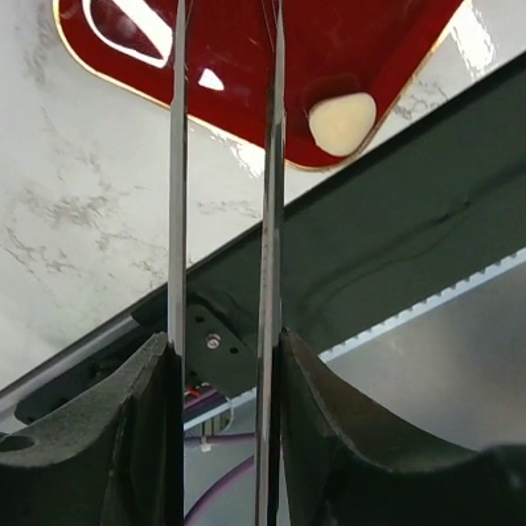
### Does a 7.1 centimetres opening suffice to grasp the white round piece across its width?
Yes.

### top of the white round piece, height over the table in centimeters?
Its top is 2.0 centimetres up.

